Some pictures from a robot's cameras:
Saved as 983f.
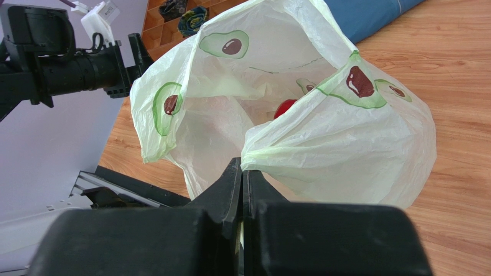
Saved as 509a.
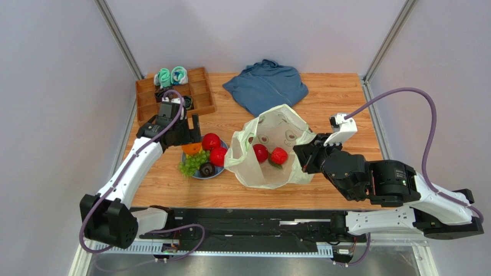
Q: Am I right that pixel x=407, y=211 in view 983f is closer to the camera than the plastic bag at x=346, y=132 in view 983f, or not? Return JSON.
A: {"estimate": false}
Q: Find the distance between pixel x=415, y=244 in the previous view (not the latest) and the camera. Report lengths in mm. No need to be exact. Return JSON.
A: {"estimate_mm": 31}
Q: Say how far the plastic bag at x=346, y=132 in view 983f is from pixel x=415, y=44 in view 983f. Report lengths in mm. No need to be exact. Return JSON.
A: {"estimate_mm": 466}
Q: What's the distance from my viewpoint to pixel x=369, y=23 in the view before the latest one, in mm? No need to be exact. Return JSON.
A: {"estimate_mm": 482}
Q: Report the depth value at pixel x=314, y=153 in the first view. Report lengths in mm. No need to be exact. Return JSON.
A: {"estimate_mm": 133}
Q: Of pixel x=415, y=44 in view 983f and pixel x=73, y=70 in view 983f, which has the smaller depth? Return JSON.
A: {"estimate": "pixel x=73, y=70 in view 983f"}
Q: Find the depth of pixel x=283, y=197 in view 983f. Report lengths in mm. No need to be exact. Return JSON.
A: {"estimate_mm": 89}
